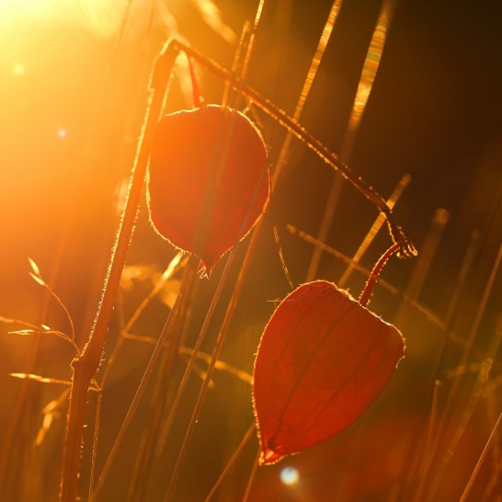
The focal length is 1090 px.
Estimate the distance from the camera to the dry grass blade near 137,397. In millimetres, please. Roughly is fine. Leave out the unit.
325
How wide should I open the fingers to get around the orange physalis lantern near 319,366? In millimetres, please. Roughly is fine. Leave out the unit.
36
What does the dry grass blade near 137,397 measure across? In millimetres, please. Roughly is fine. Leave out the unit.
2
